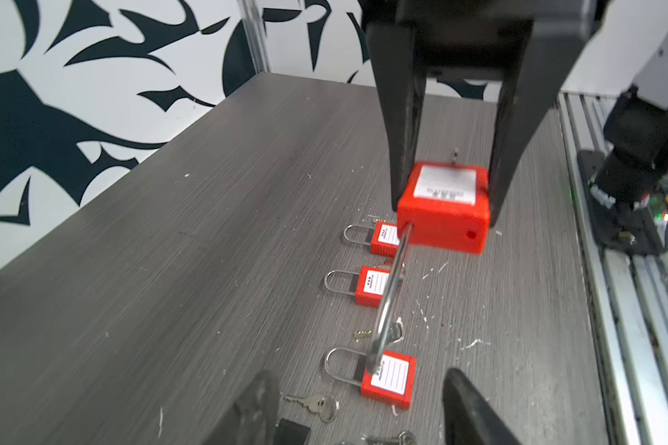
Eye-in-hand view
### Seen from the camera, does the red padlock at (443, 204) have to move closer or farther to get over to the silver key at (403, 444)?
farther

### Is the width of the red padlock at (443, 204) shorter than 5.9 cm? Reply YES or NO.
YES

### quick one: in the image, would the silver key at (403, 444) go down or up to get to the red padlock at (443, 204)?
up

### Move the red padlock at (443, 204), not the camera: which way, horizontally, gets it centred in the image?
left

